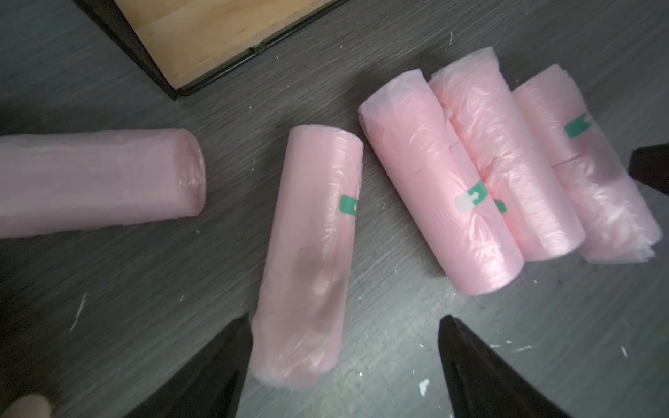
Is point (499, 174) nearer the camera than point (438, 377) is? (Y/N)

Y

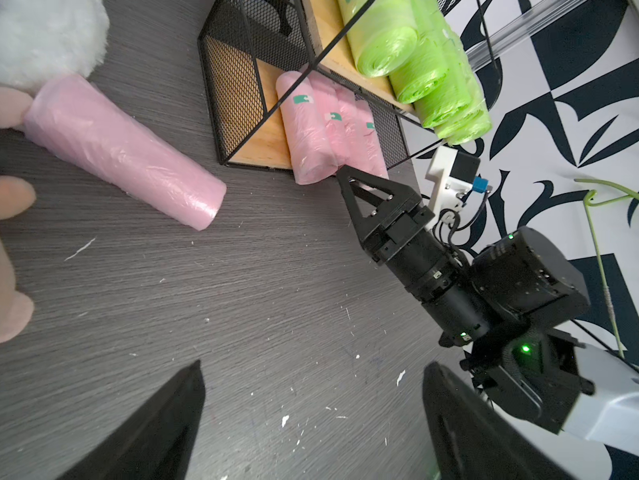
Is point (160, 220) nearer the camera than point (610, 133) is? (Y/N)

Y

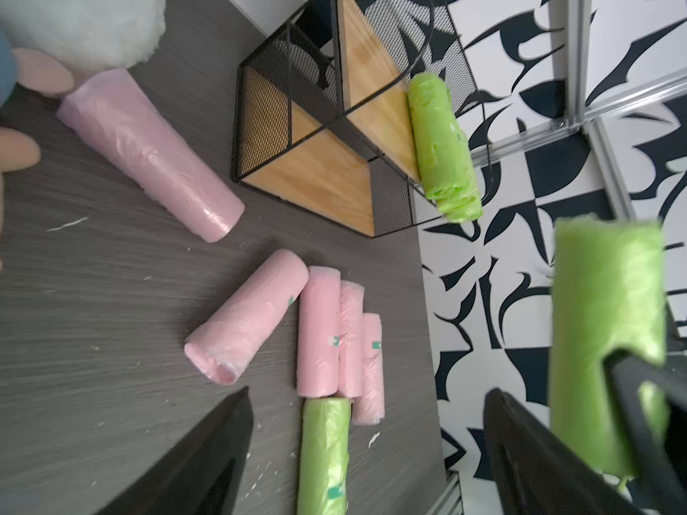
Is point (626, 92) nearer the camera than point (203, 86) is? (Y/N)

N

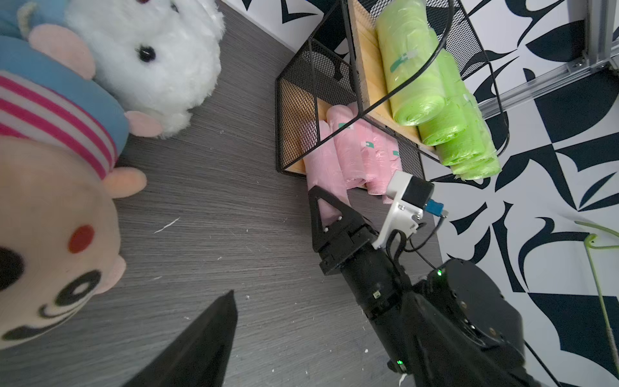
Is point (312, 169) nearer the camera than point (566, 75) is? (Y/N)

Y

